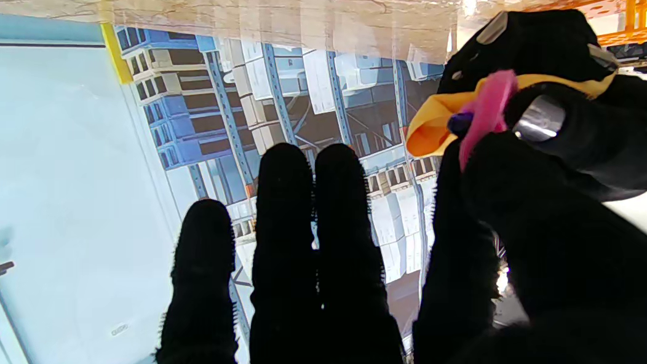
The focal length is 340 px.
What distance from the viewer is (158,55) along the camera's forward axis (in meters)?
0.433

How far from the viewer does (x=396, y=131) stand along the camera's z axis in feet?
2.658

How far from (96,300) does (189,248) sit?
1.164 feet

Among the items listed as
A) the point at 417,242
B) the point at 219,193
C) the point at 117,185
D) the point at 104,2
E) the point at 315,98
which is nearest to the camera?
the point at 104,2

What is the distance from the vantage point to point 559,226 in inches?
2.28

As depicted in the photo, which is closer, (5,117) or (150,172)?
(5,117)

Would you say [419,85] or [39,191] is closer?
[39,191]

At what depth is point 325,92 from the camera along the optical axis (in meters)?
0.635

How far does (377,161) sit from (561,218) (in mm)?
691

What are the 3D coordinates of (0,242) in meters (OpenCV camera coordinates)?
(-0.301, 0.057, 0.333)

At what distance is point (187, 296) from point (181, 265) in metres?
0.010

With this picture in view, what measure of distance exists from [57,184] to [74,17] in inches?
6.69

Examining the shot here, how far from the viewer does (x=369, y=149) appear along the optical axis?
28.47 inches

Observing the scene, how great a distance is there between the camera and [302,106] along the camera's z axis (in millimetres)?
596

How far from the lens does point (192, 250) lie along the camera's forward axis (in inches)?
4.37

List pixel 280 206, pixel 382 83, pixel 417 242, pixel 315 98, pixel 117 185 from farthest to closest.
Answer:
1. pixel 417 242
2. pixel 382 83
3. pixel 315 98
4. pixel 117 185
5. pixel 280 206

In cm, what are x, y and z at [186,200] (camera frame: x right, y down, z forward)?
(-17.6, 2.4, 44.8)

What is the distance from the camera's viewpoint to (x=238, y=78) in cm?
51.0

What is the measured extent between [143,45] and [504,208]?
18.32 inches

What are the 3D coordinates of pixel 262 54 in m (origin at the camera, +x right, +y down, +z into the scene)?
(-0.095, -0.201, 0.539)

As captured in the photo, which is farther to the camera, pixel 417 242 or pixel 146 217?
pixel 417 242

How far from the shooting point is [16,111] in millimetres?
343
